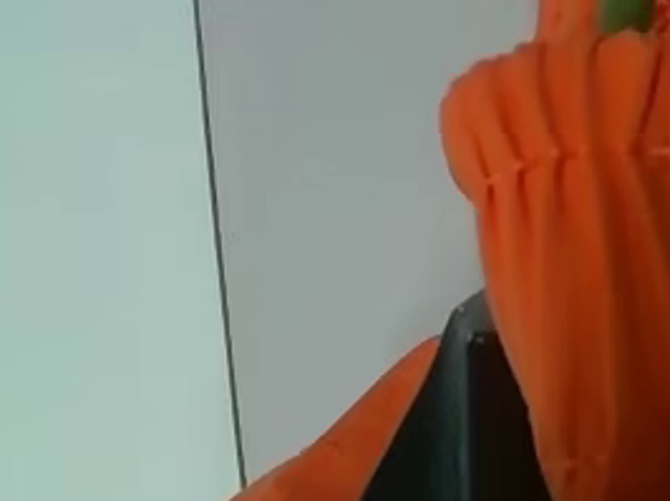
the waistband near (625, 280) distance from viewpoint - 6.0 cm
